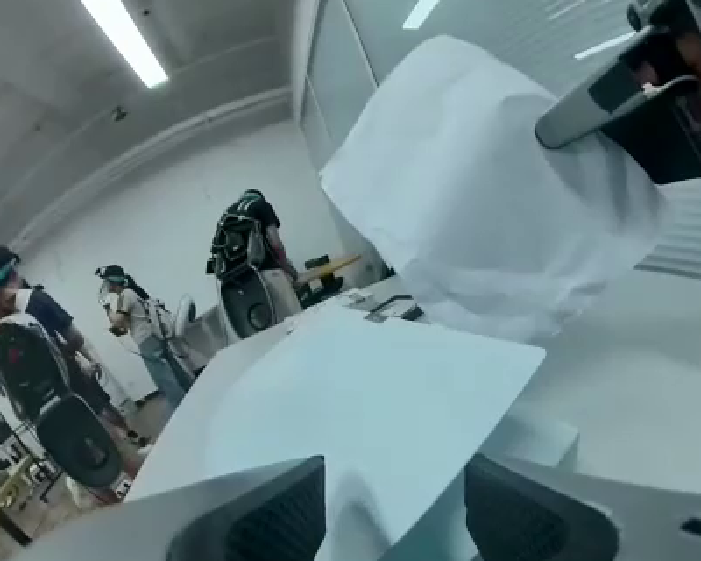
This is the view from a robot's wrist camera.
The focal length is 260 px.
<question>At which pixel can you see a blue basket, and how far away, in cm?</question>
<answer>I can't find the blue basket in this picture.</answer>
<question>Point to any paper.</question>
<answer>(x=479, y=202)</answer>
